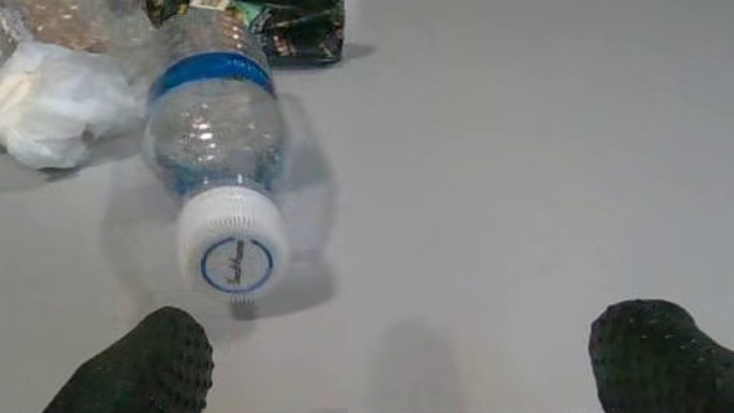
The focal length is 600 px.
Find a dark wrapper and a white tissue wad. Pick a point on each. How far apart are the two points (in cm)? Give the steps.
Dark wrapper: pixel (282, 5), depth ≈ 31.4 cm
White tissue wad: pixel (41, 102), depth ≈ 23.8 cm
Offset across the image ≈ 11.6 cm
Depth offset = 31.4 − 23.8 = 7.6 cm
Distance = √(offset across the image² + depth offset²) = √(11.6² + 7.6²) = 13.9 cm
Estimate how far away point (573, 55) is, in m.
0.332
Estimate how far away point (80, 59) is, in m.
0.246
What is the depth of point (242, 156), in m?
0.192
